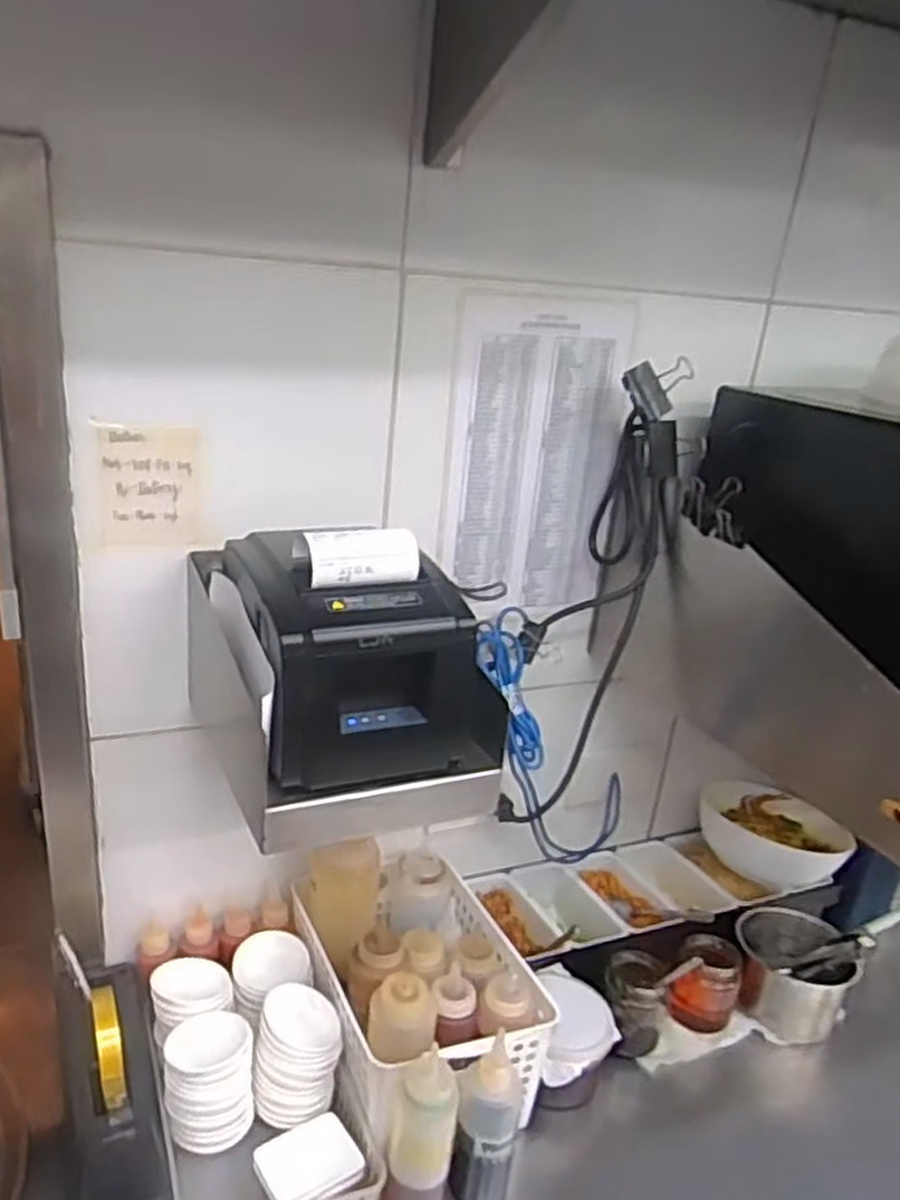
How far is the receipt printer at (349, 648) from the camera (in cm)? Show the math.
Edge pixels: (296, 529), (385, 788)
Real size ≈ 20.3 cm
Size in the image = √((385 - 296)² + (788 - 529)²) = 274 px
Focal length ≈ 850 px
Depth = focal length × real size / size in the image = 850 × 20.3 / 274 = 63.0 cm
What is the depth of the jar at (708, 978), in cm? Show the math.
Edge pixels: (703, 934), (703, 1034)
Real size ≈ 10.9 cm
Size in the image = 1034 - 934 = 100 px
Depth = focal length × real size / size in the image = 850 × 10.9 / 100 = 92.7 cm
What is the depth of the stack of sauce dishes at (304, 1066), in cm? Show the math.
Edge pixels: (294, 983), (294, 1128)
Real size ≈ 13.1 cm
Size in the image = 1128 - 983 = 145 px
Depth = focal length × real size / size in the image = 850 × 13.1 / 145 = 76.8 cm
